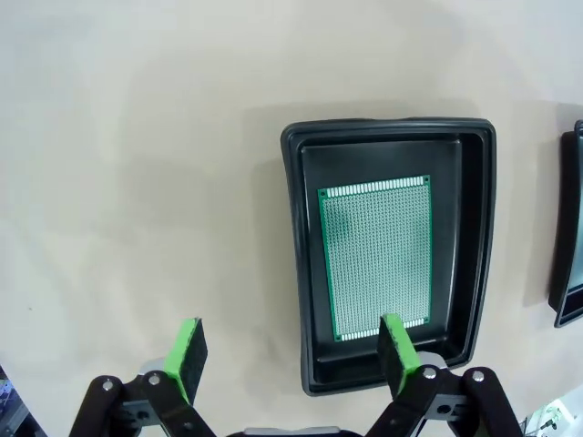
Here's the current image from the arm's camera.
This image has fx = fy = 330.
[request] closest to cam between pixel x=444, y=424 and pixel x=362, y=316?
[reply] Pixel x=362, y=316.
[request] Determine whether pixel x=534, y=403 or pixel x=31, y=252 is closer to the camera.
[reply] Pixel x=31, y=252.
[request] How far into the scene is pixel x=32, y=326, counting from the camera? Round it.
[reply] 23 cm.
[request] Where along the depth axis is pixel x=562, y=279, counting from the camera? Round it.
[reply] 22 cm.
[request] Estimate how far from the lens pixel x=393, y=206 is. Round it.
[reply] 22 cm.
